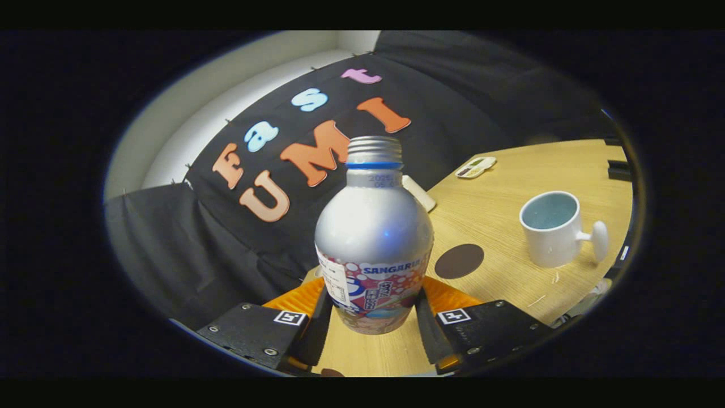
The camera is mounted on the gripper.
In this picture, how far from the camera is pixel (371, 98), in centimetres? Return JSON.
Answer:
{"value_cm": 67.8}
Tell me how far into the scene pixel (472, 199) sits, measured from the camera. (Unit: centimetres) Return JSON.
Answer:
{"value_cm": 37.6}
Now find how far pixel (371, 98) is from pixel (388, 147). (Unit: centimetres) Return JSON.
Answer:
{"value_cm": 80.5}
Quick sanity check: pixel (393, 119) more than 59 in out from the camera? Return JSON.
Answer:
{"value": false}
